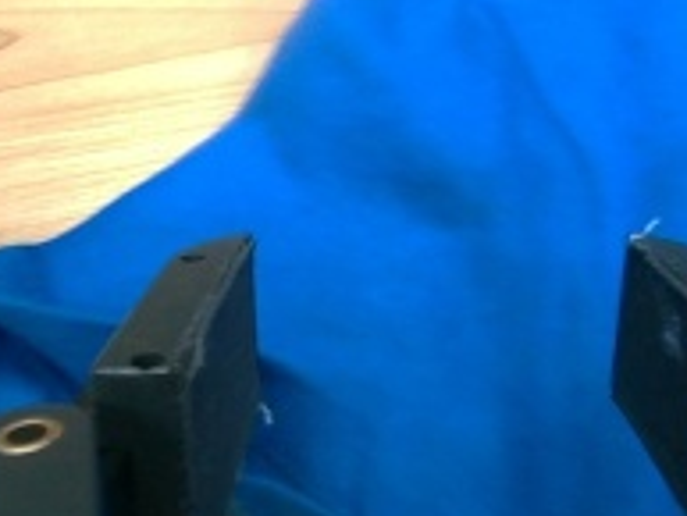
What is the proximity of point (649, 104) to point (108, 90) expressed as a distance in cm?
10.4

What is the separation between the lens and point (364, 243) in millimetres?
131

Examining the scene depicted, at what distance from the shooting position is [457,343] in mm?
123

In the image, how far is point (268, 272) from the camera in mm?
131

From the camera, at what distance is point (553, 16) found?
0.154 m

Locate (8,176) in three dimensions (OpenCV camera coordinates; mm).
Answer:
(-61, -15, 142)

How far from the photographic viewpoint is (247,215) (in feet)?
0.446

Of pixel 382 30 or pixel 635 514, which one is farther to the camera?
pixel 382 30

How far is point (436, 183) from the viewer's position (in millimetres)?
133

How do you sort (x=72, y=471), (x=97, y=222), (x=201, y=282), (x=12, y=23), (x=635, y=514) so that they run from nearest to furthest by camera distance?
(x=72, y=471) < (x=201, y=282) < (x=635, y=514) < (x=97, y=222) < (x=12, y=23)

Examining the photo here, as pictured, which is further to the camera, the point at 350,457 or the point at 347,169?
the point at 347,169

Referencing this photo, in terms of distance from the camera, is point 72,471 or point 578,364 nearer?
point 72,471

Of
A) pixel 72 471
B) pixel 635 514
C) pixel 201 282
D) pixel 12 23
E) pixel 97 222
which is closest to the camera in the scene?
pixel 72 471

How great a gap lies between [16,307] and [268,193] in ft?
0.148

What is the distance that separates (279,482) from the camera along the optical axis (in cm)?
11.0

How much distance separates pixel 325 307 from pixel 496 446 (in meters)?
0.035

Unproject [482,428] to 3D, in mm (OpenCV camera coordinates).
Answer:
(21, 26, 117)

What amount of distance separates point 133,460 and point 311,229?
71mm

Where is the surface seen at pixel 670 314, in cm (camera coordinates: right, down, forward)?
(3.5, 0.6, 8.2)

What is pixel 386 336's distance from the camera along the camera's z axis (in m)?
0.124

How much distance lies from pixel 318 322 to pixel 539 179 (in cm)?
4.5

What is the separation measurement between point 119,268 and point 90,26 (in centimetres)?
5.8

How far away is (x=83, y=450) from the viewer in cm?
6.2
